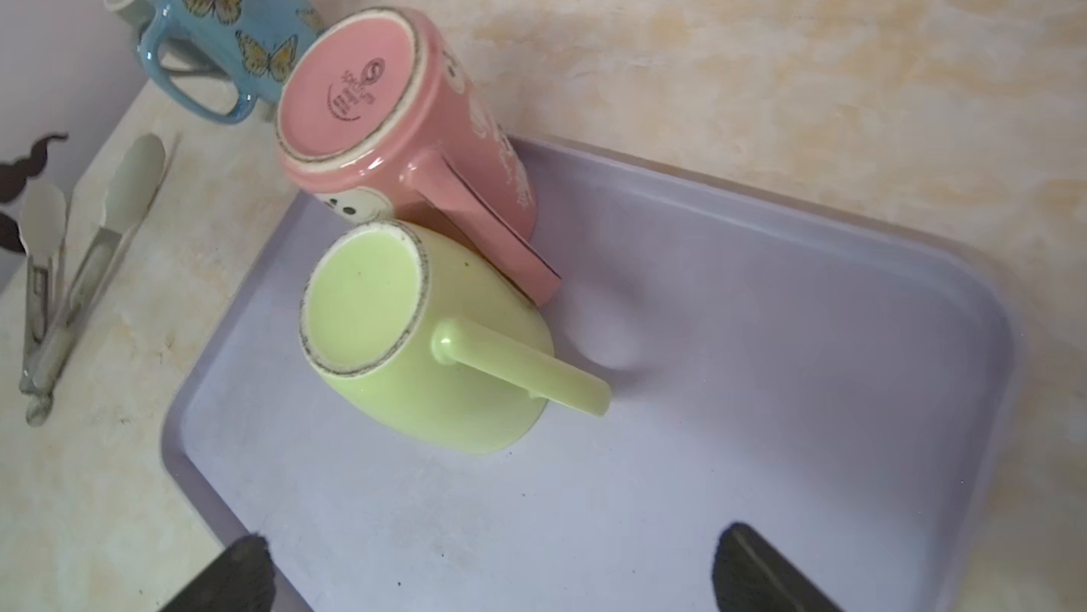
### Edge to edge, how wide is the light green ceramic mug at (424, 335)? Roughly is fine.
approximately 7 cm

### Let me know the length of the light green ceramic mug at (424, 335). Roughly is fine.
approximately 12 cm

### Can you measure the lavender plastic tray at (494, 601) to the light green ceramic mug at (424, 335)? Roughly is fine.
approximately 13 cm

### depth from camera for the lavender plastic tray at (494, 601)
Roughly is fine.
approximately 22 cm

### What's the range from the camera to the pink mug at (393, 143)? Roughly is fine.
approximately 20 cm

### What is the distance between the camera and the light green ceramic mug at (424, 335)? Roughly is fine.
approximately 18 cm

